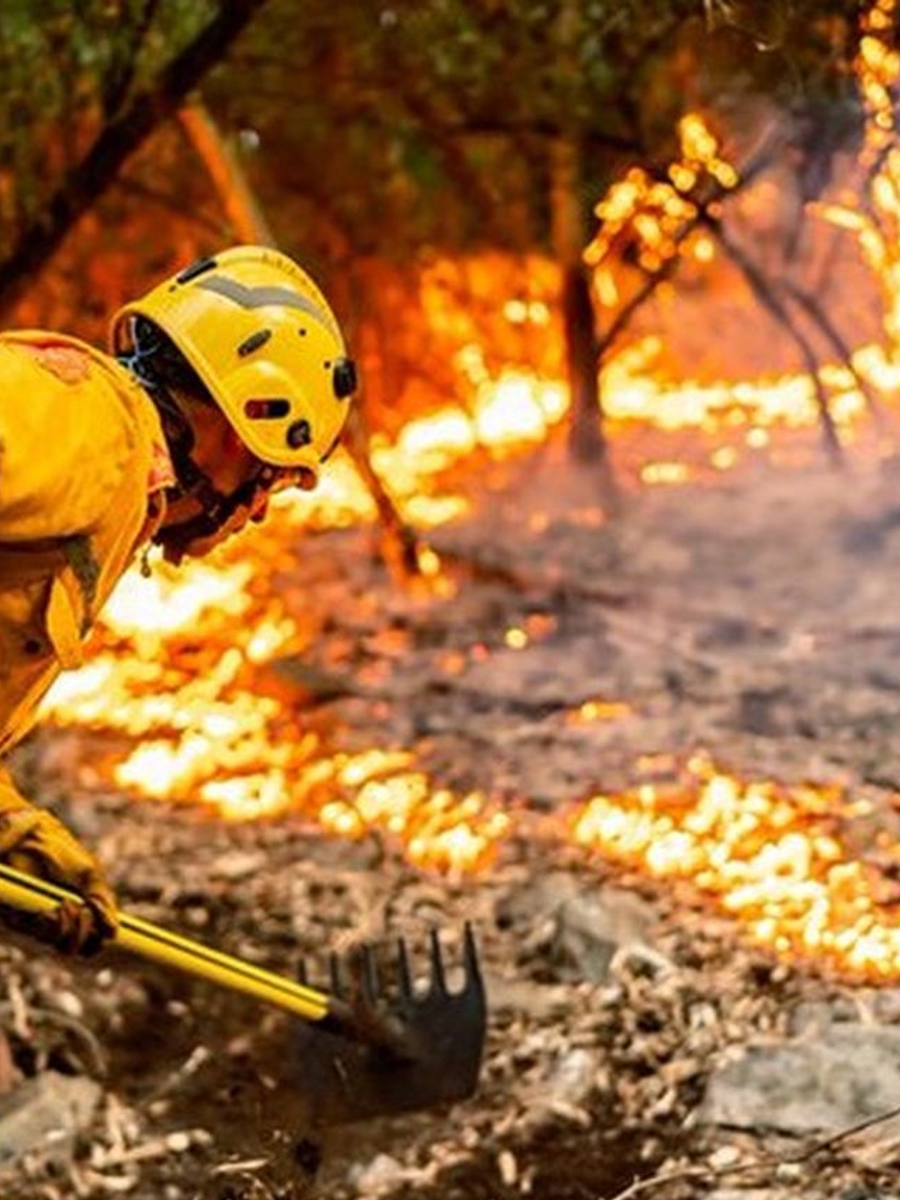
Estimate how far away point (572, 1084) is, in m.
5.004
